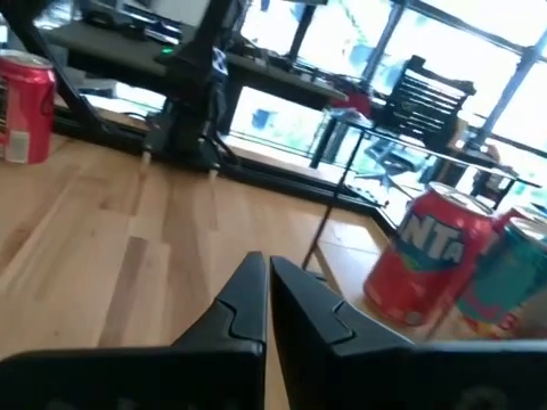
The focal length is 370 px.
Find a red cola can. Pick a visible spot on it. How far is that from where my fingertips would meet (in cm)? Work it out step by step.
Where the fingertips would meet: pixel (277, 271), depth ≈ 10.9 cm
Red cola can: pixel (422, 271), depth ≈ 30.4 cm
Forward = object depth - fingertip depth = 30.4 - 10.9 = 19.5 cm
Right of the fingertips ≈ 13.8 cm
Down from the fingertips ≈ 3.4 cm
Distance = sqrt(forward^2 + right^2 + down^2) = sqrt(19.5^2 + 13.8^2 + 3.4^2) = 24.1 cm
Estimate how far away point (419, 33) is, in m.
3.52
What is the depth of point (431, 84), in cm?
214.7
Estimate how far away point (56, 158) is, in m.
0.49
